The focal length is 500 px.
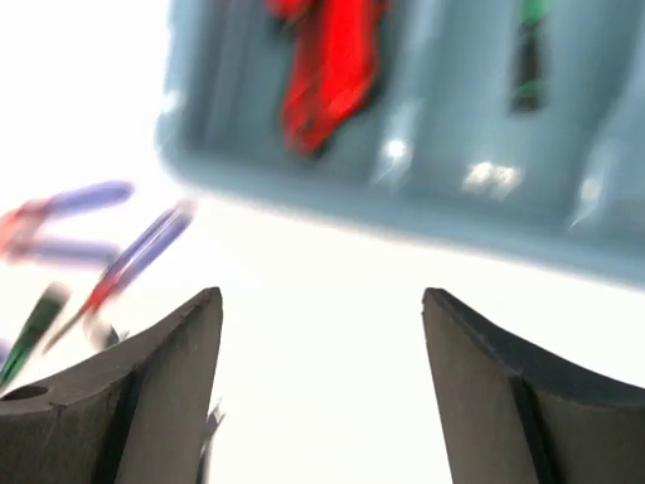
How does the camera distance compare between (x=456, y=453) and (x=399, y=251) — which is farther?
(x=399, y=251)

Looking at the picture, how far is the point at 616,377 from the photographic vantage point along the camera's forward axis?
0.349 metres

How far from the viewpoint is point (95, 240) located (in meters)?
0.375

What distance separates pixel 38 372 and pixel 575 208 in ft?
1.340

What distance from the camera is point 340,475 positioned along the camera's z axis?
1.250ft

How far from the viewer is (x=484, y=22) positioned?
0.310 meters

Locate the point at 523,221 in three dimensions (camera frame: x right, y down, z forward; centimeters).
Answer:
(11.6, -1.2, 28.3)

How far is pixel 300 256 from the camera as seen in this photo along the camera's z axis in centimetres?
36.0

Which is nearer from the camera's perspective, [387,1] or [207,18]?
[207,18]

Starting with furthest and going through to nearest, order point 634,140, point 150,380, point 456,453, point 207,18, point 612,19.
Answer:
point 634,140
point 612,19
point 207,18
point 456,453
point 150,380

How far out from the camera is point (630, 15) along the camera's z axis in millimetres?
270

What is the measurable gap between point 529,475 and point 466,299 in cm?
28.9

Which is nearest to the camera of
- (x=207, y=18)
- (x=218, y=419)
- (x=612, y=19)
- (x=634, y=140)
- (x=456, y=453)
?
(x=456, y=453)

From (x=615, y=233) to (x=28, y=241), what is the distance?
0.415 m

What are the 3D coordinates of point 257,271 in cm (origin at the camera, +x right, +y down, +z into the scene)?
(-4.8, 2.1, 36.5)

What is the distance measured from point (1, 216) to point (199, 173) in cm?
21.3

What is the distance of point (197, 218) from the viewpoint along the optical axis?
36.4 cm

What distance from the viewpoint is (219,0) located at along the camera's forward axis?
0.274 m

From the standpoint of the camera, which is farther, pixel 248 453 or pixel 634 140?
pixel 248 453

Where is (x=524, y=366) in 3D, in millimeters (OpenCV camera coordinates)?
(35, 21, 86)

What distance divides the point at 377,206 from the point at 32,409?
214 millimetres

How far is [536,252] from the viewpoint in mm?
253

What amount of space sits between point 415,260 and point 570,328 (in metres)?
0.119
